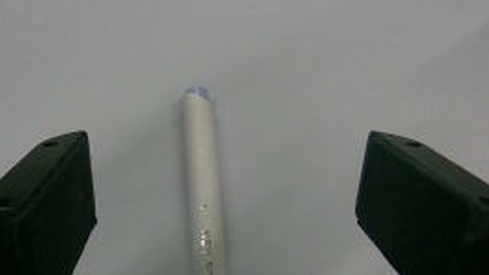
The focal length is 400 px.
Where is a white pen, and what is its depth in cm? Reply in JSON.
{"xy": [209, 252], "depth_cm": 15.8}
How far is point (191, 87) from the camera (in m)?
0.189
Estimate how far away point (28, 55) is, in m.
0.201
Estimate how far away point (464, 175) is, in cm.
8.2
